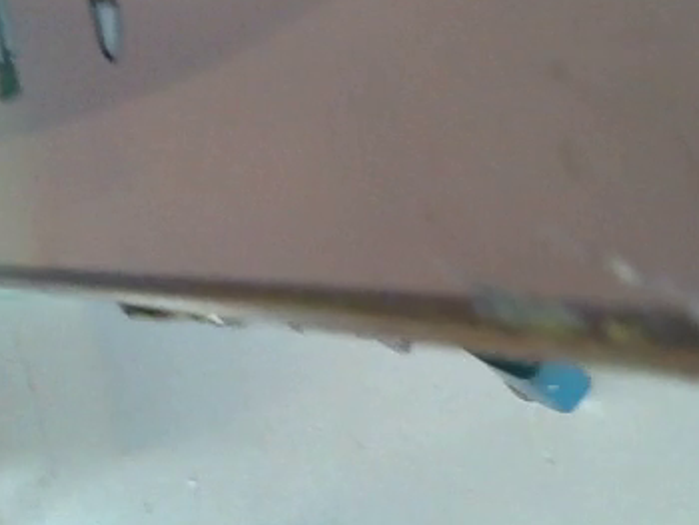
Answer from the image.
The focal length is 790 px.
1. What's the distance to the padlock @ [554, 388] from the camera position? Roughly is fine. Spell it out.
Thirteen centimetres.
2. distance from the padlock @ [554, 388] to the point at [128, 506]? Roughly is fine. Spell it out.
Twenty-six centimetres.
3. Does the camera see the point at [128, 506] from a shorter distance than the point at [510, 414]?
No.
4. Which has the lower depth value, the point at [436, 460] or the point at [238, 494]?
The point at [436, 460].
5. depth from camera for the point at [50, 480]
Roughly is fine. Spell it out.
Forty-three centimetres.
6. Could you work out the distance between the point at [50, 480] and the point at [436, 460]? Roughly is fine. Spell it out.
Thirty-two centimetres.
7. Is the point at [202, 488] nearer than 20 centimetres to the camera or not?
No.
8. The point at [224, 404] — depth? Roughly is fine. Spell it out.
Twenty-five centimetres.
